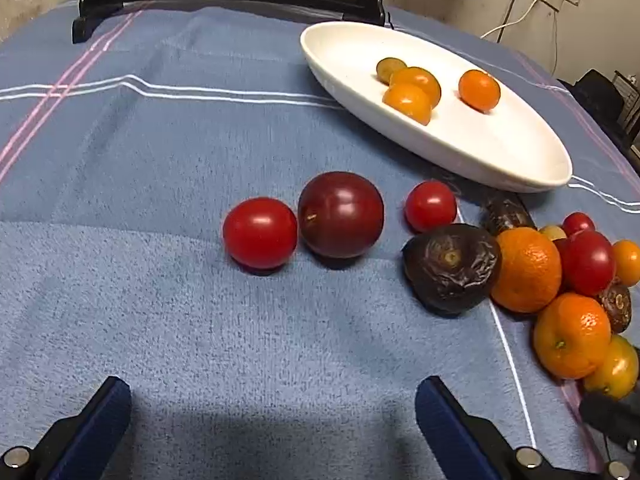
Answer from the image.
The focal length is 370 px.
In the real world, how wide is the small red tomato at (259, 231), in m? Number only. 0.030
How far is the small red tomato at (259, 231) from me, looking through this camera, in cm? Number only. 14.3
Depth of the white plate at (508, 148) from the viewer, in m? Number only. 0.265
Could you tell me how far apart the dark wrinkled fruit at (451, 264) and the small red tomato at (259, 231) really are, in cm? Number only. 8.4
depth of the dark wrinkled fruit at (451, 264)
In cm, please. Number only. 14.7
